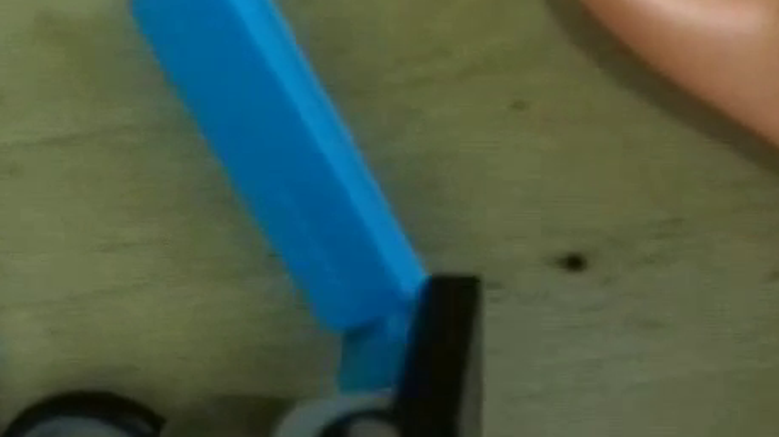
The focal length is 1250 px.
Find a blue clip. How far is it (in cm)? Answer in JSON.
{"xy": [204, 12], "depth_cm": 15.3}
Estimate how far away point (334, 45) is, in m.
0.163
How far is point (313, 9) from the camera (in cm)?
16.2
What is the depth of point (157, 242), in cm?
17.5
